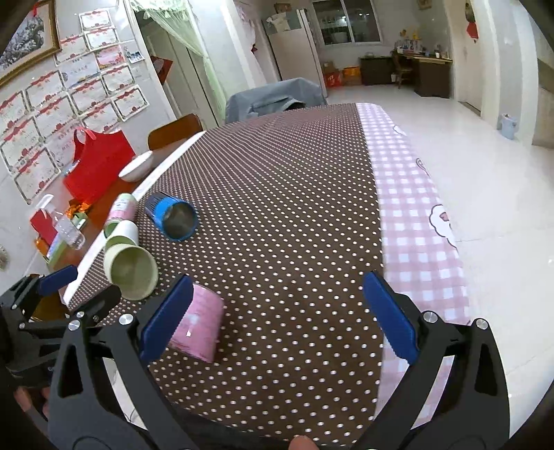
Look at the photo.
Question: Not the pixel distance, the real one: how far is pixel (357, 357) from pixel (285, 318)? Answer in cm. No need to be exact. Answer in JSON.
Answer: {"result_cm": 8}

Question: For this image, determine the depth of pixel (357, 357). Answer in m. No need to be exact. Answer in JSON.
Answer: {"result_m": 0.15}

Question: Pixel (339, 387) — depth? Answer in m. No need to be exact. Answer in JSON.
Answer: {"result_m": 0.13}

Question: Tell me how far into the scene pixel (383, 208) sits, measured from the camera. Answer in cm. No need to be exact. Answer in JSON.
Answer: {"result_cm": 27}

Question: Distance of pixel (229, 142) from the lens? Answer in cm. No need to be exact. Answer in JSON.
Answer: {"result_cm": 62}

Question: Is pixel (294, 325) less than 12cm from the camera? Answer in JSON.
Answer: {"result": false}

